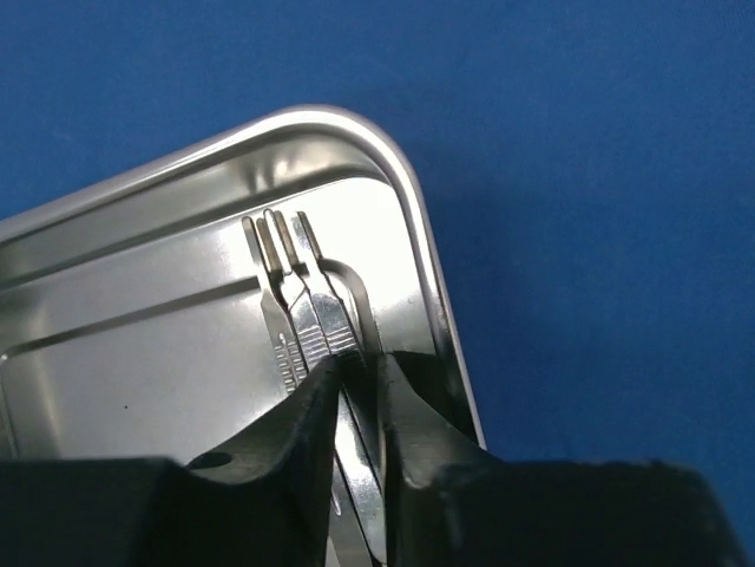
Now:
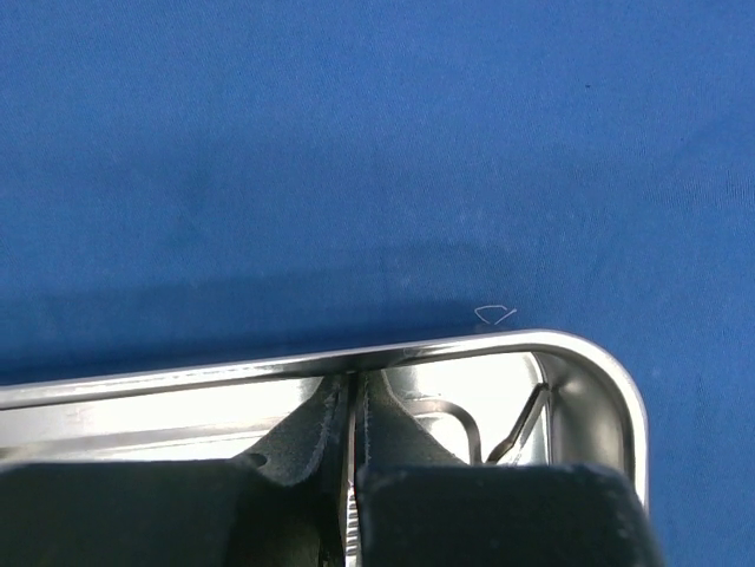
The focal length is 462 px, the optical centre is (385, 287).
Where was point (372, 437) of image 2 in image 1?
on the gripper
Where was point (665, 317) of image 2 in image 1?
[520, 177]
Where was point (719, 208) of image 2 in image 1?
[566, 38]
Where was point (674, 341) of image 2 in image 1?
[535, 205]
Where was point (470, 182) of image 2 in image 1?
[291, 68]
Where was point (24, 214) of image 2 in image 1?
out of view
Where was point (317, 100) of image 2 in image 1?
[164, 26]
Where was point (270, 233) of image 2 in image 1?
[141, 148]
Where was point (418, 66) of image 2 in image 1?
out of view
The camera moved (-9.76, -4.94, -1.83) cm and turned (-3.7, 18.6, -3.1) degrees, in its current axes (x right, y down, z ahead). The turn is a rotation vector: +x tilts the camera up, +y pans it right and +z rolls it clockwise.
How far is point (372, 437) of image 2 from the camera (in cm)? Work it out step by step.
In image 1: it moves with the camera, so can't triangulate
Depth by eye: about 8.3 cm
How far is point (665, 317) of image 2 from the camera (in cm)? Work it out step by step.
In image 1: (520, 177)
Lens distortion: small
Corrected for the turn = (520, 177) rotated by (3.7, -18.6, 3.1) degrees = (374, 153)
Shift in x = 374 - 665 = -291 px
Pixels from centre = 374 - 385 = -11 px
Depth = (focal length * move right - pixels from centre * move ahead) / shift = (462 * (-9.76) - (-11) * (-1.83)) / (-291) = (-4509.12 - 20.13) / (-291) = -4529.25 / (-291) = 15.6 cm
